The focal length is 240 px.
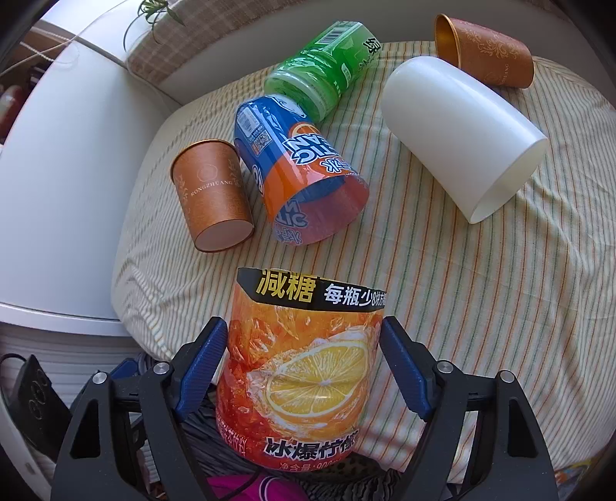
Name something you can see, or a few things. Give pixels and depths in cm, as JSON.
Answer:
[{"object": "white cup", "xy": [462, 131], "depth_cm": 8.0}, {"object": "orange lemon-label cup", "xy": [304, 366], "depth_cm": 8.3}, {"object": "striped tablecloth", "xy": [443, 278], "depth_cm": 12.9}, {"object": "brown paper cup", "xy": [214, 193], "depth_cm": 16.7}, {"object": "blue-orange cup", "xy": [304, 174], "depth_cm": 11.7}, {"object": "green cup", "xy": [323, 66], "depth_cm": 14.7}]

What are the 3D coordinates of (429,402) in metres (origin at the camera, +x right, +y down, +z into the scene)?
(0.041, 0.047, 0.058)

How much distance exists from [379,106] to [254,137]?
0.115 metres

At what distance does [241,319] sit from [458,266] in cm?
12.8

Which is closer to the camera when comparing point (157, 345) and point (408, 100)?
point (408, 100)

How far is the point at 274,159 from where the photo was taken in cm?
12.9

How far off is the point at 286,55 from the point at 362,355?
18.66 inches

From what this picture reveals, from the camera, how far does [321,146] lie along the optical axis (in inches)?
5.10

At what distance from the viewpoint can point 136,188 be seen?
0.385 m

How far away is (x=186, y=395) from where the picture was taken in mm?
63

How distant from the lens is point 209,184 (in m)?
0.168

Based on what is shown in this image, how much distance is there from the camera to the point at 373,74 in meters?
0.181

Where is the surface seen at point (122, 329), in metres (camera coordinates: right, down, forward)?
(-0.464, 0.186, 0.457)

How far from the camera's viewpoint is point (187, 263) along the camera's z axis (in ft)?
0.792

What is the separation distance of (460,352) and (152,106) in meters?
0.738

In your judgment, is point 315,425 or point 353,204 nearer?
point 315,425

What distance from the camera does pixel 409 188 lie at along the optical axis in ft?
0.490

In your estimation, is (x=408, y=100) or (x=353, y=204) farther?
(x=353, y=204)
